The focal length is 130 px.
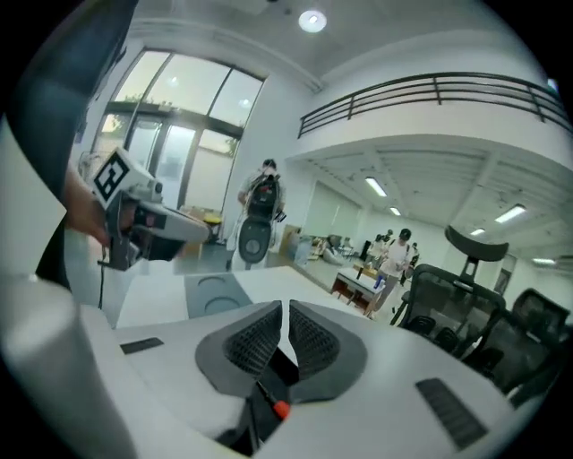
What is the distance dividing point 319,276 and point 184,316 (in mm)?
3472

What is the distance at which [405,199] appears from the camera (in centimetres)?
339.9

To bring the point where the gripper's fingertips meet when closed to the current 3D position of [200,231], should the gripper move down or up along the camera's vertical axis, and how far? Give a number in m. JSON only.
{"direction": "up", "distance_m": 0.055}

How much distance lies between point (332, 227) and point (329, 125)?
11.288 feet

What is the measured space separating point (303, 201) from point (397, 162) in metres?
2.500

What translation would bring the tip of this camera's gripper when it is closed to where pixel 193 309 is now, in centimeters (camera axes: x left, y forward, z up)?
(19.8, 13.2, -11.6)

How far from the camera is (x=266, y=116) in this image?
8.369 ft

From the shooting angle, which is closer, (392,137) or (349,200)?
(392,137)

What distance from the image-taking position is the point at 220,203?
2939mm

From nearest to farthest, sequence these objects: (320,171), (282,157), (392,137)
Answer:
(392,137) → (282,157) → (320,171)

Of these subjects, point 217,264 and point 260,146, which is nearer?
point 217,264

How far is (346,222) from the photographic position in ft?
17.167

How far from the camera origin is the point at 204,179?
8.580 ft

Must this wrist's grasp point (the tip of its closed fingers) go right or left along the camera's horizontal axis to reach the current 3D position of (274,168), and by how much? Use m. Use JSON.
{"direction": "left", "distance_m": 0.136}

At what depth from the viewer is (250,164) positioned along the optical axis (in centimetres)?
281.2

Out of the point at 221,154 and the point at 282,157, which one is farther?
the point at 282,157

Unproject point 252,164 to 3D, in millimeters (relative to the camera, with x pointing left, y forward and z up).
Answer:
(772, 2839, 1566)

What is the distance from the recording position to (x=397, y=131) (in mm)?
1150

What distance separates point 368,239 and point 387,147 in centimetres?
434.8

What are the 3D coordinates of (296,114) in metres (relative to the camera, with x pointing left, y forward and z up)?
(-0.261, 2.838, 3.090)

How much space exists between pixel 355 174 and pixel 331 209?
1556 mm

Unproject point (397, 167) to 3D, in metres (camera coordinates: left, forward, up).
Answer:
(-2.267, 2.152, 1.354)

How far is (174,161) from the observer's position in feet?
7.141

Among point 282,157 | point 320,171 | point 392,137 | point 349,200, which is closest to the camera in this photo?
point 392,137

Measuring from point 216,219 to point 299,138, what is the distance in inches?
108.62

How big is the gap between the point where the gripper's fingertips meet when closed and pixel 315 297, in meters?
0.482

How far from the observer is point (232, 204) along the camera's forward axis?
2933 mm
